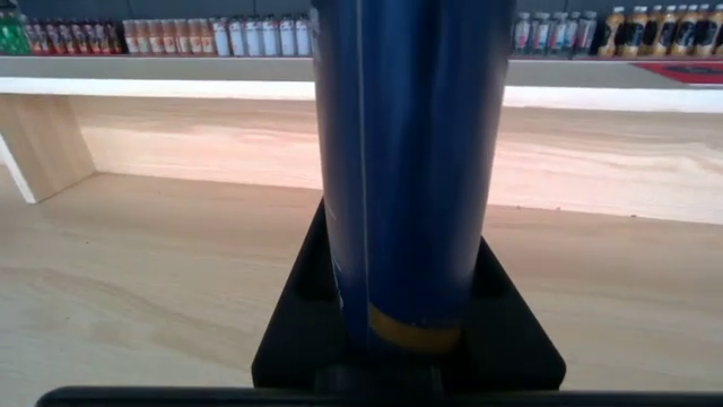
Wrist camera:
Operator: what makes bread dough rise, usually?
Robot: Yeast
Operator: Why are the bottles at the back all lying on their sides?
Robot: They aren't, the bottles at the back are standing upright in rows.
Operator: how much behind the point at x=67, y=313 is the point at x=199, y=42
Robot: Roughly 150.4cm.
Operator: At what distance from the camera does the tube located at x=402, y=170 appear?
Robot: Roughly 5.1cm.
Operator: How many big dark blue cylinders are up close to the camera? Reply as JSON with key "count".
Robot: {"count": 1}
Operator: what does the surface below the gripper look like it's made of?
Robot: It looks like light-coloured wood with visible grain.
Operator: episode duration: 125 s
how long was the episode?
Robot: The episode lasted 125 s.
